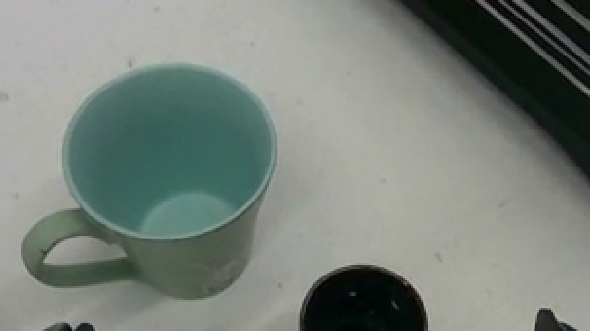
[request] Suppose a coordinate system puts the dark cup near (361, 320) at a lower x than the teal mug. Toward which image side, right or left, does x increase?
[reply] left
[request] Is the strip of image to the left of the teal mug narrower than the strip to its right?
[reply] yes
